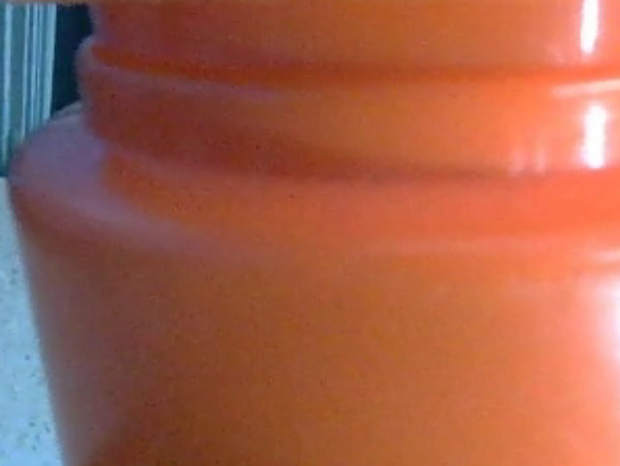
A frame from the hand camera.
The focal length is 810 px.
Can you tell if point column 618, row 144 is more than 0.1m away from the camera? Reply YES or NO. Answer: NO
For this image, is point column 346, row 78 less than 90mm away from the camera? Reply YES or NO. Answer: YES
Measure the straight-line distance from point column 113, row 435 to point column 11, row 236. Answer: 64.9cm
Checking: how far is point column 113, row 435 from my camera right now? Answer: 5.4cm
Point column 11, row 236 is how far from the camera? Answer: 66.5cm
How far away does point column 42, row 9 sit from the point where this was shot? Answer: 72.4cm
